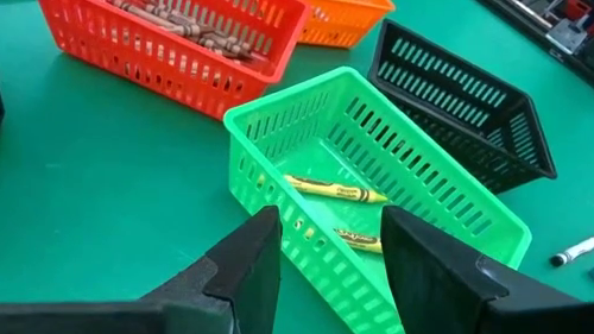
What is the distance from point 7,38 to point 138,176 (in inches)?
4.99

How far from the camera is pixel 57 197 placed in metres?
0.193

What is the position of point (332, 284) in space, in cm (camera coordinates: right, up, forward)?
(1.8, -6.1, 20.1)

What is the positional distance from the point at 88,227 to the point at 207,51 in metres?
0.112

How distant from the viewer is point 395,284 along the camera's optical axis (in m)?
0.096

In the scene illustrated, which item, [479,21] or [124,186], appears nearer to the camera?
[124,186]

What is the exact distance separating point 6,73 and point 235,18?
0.154 m

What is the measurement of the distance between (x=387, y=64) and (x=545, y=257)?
21.3 cm

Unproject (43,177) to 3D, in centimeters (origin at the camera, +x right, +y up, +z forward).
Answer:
(-13.0, -0.5, 19.6)

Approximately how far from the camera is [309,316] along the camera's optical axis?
20.6 centimetres

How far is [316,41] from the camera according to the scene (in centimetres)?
35.8

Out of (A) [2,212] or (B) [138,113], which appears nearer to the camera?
(A) [2,212]

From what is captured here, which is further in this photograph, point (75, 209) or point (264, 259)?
point (75, 209)

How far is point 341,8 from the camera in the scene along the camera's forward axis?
0.327 meters

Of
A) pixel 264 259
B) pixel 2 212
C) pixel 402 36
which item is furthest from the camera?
pixel 402 36

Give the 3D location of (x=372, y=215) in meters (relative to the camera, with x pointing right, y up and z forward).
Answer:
(0.052, -0.033, 0.268)

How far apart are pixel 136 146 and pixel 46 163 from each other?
0.153 feet

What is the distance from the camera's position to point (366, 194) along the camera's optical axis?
0.267 meters

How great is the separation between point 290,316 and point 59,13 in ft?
0.701

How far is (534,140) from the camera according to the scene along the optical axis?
319mm

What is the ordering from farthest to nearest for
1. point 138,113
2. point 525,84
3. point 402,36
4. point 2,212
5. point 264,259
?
point 525,84, point 402,36, point 138,113, point 2,212, point 264,259

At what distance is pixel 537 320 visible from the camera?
4.7cm

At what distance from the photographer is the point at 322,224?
0.176 m
